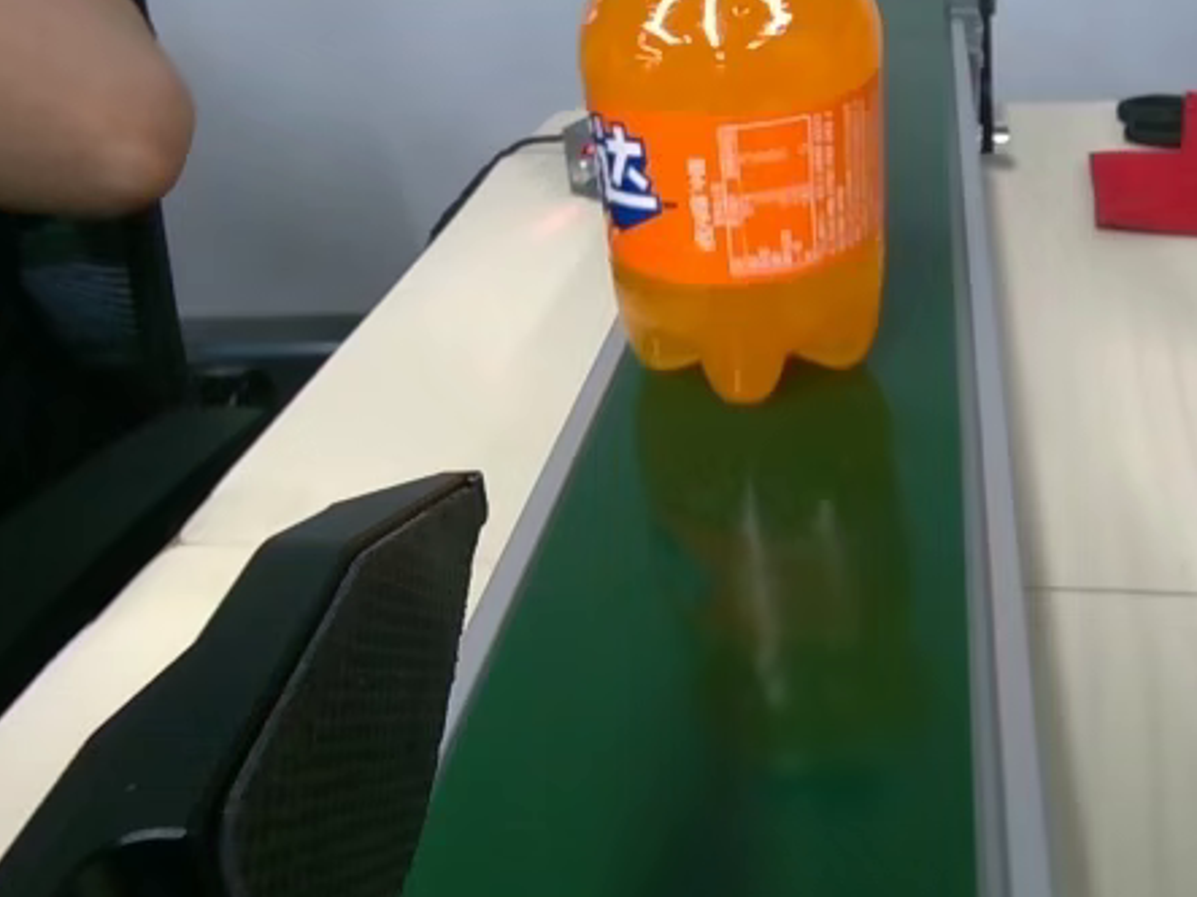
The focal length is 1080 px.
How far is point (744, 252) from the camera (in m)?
0.227
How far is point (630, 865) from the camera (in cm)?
14.4
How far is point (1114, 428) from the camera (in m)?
0.343
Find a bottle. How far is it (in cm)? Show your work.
Position in the image: (725, 120)
Opposite edges: (584, 92), (878, 72)
Size in pixels = sqrt((878 - 584)^2 + (92 - 72)^2) = 295 px
Real size: about 6.3 cm
Distance from the camera = focal length * real size / size in pixels = 1080 * 6.3 / 295 = 23.1 cm
